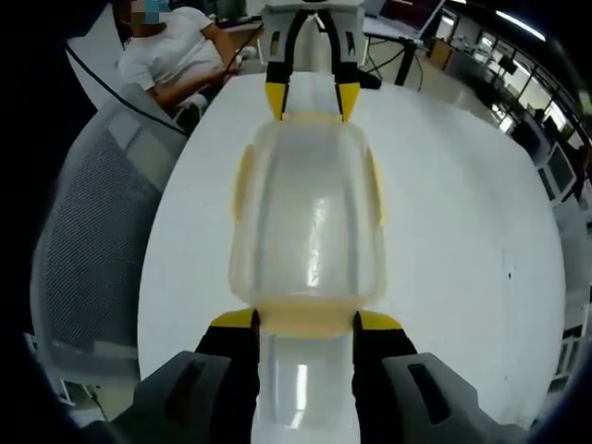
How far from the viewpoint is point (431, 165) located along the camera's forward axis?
0.266 meters

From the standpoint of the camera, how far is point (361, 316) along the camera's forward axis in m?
0.096

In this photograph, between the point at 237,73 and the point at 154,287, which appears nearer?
the point at 154,287

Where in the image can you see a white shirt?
(175, 55)

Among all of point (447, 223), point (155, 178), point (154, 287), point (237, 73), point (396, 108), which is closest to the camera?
point (154, 287)

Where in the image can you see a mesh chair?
[97,240]

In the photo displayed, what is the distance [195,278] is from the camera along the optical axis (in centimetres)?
19.6

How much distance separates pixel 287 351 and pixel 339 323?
0.310 ft

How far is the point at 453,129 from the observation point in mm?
319

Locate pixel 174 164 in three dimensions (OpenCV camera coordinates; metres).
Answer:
(-0.229, -0.107, 0.279)

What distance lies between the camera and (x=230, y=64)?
20.05 inches

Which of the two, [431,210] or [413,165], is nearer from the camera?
[431,210]

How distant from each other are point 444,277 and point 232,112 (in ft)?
1.435

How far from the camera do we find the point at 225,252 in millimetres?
208

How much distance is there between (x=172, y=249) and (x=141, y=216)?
0.395 feet

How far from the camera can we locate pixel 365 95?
0.339 metres

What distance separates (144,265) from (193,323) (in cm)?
11.1

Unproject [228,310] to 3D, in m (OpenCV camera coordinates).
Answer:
(-0.080, 0.091, 0.184)

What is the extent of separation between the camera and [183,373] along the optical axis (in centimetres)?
4.3
